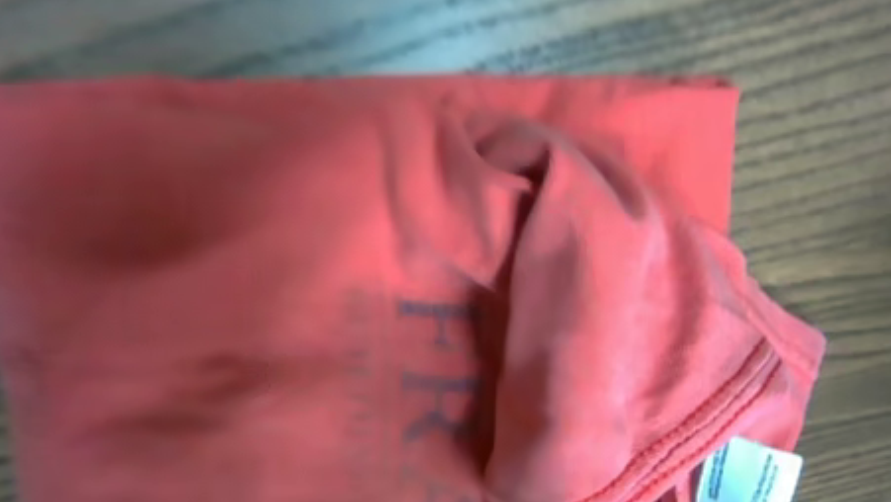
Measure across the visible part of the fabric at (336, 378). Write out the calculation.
Real span ≈ 25.5 cm
Edge pixels: (4, 378), (812, 378)
Span in the image = 812 - 4 = 808 px
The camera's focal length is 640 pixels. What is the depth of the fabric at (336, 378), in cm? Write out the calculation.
Depth = focal length × real span / span in the image = 640 × 25.5 / 808 = 20.2 cm
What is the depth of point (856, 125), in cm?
22.9
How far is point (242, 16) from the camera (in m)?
0.171
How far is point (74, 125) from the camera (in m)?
0.165
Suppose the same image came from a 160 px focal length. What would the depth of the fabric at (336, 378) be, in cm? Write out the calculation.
Depth = focal length × real span / span in the image = 160 × 25.5 / 808 = 5.0 cm
